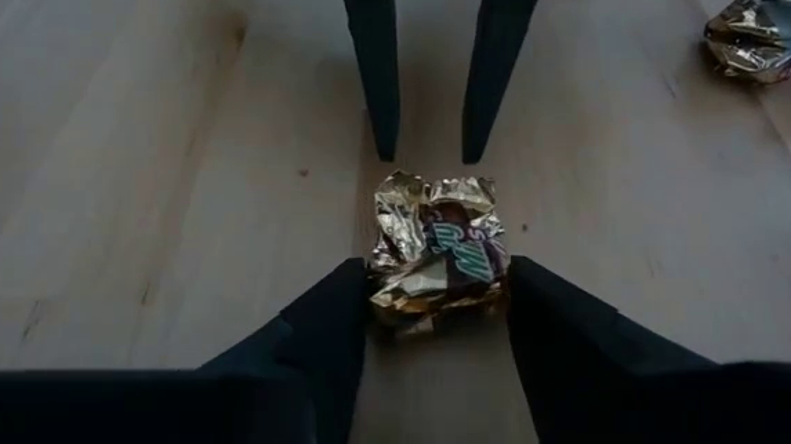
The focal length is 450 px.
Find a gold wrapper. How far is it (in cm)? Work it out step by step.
Position in the image: (762, 32)
Opposite edges: (728, 75), (787, 0)
Size in the image = √((787 - 728)² + (75 - 0)²) = 95 px
Physical size ≈ 3.4 cm
Distance = focal length · physical size / size in the image = 450 · 3.4 / 95 = 16.1 cm
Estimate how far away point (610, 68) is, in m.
0.163
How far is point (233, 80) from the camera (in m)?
0.150
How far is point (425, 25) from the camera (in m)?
0.172
